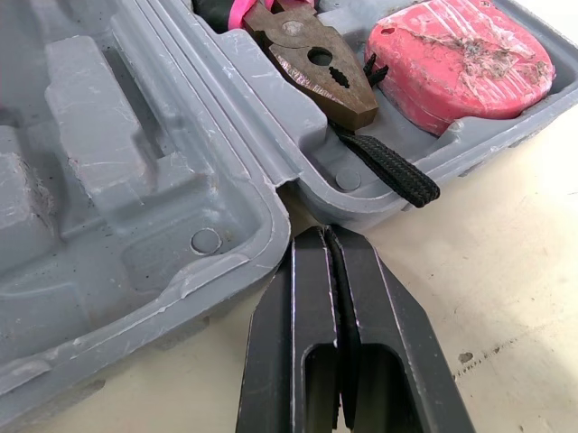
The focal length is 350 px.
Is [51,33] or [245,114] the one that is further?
[51,33]

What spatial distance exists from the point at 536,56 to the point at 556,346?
0.088 m

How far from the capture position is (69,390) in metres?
0.068

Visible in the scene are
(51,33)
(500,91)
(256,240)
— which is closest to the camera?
(256,240)

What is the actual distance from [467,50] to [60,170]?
12.9cm

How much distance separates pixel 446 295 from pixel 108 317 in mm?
97

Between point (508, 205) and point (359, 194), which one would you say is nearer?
point (359, 194)

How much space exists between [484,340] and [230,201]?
3.33 inches

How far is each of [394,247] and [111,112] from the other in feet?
0.314

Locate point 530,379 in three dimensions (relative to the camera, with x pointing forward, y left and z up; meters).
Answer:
(0.100, -0.068, -0.045)

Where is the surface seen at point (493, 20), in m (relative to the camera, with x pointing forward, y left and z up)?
(0.111, -0.064, 0.064)

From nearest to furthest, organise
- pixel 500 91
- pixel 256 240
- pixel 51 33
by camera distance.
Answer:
pixel 256 240 < pixel 500 91 < pixel 51 33

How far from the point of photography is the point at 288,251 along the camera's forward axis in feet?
0.279

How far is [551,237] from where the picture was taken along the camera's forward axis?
121 millimetres

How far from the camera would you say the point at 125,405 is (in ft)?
0.301

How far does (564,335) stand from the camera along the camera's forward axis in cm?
10.7

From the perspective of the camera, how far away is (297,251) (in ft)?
0.270

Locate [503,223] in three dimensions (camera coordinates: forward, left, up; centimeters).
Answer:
(12.2, -7.4, -0.1)

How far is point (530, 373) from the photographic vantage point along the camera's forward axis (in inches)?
3.96

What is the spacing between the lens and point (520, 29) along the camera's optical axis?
0.110 m

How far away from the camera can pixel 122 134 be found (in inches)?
3.80

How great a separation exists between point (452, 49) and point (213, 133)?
0.078 m

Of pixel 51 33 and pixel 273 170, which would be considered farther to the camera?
pixel 51 33
